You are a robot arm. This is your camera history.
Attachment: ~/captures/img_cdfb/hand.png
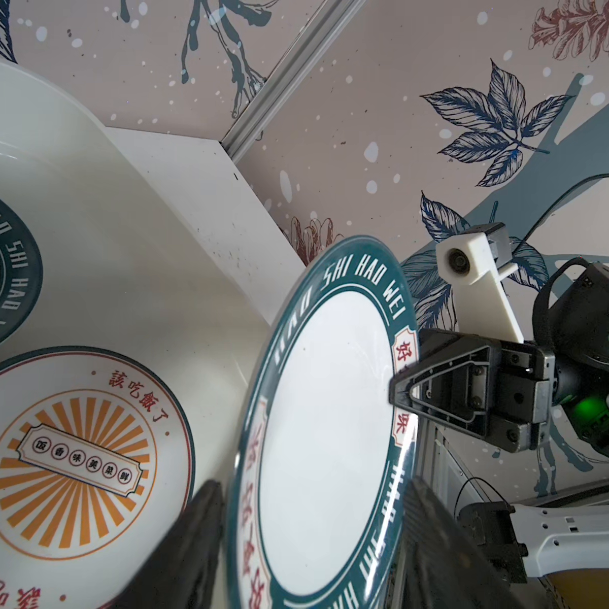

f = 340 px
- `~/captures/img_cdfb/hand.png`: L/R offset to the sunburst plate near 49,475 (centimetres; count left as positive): +18.6
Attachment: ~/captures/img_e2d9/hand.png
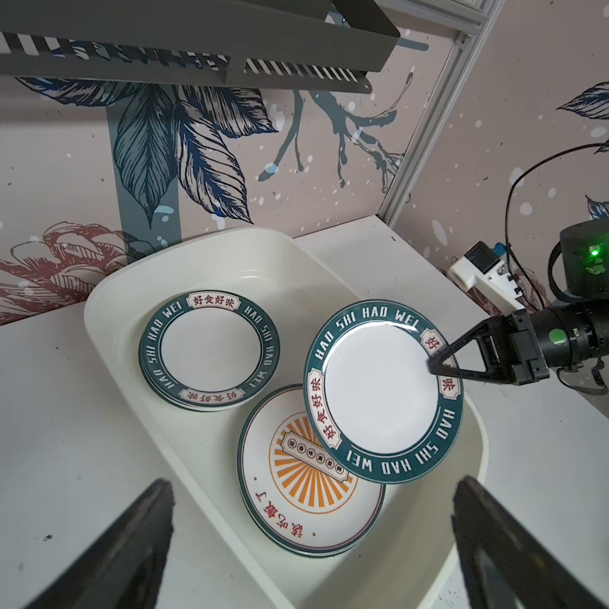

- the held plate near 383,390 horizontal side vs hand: right
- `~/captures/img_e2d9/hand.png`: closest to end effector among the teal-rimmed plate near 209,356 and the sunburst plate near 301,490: sunburst plate
